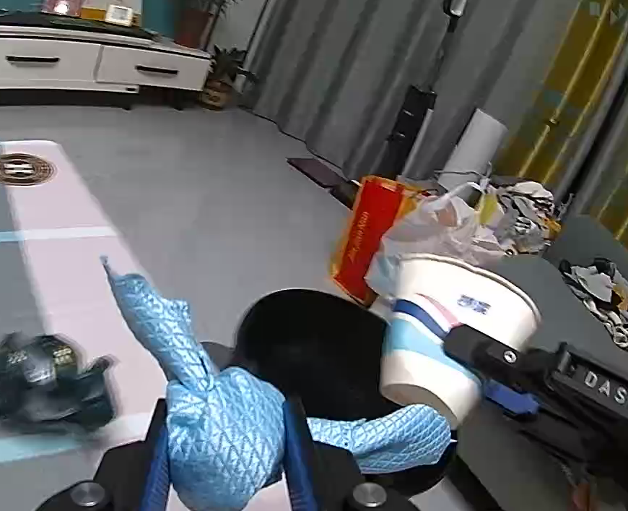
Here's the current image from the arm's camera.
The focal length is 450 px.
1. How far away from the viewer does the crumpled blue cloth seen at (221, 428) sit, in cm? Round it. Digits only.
10
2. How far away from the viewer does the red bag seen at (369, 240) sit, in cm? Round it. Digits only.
128
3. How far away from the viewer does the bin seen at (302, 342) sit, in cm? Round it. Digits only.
46
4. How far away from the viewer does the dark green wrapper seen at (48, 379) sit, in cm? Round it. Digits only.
20
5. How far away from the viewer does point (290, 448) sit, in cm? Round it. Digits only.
10
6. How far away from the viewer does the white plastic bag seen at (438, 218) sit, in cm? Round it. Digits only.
102
